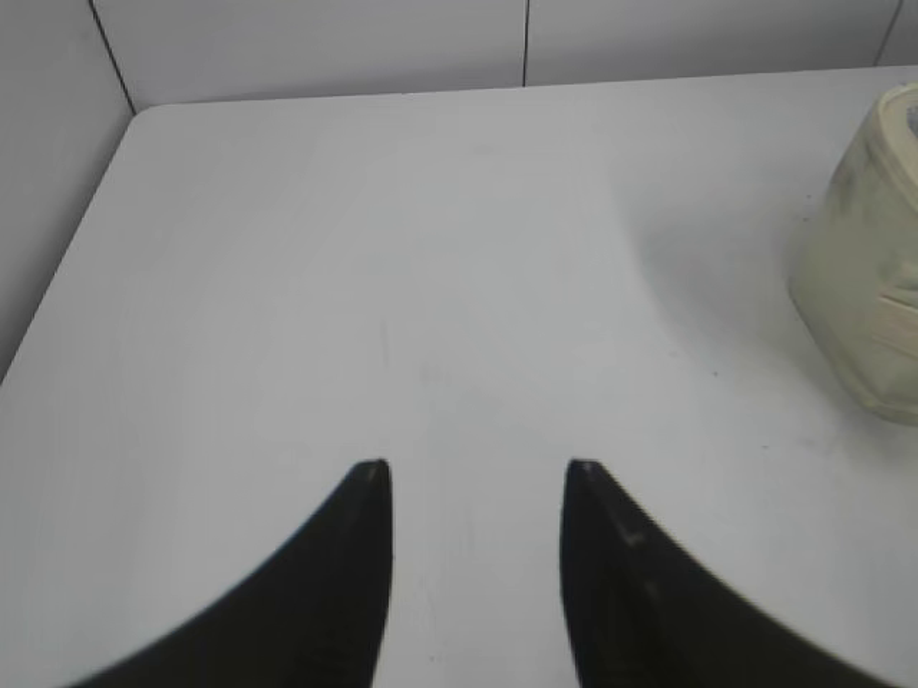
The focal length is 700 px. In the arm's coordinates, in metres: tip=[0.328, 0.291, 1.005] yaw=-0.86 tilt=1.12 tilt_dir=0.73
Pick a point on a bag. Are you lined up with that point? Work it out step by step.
Bag: pixel (867, 271)
Going straight down, the gripper lands: below the image
Offset right in the image ≈ 0.208 m
Offset up in the image ≈ 0.223 m
Image right, in the arm's axes = (cos(yaw), sin(yaw)) = (cos(-0.86), sin(-0.86)) = (0.652, -0.758)
Image up, in the arm's axes = (-sin(yaw), cos(yaw)) = (0.758, 0.652)
Move = offset right × image right + offset up × image up = 0.208 × (0.652, -0.758) + 0.223 × (0.758, 0.652) = (0.305, -0.012) m
Goal = tip + move = (0.328, 0.291) + (0.305, -0.012) = (0.633, 0.279) m
Length of the move = √(0.305² + (-0.012)²) = 0.305 m
Lined up (within 0.02 m)? 0.305 ≥ 0.02, so no
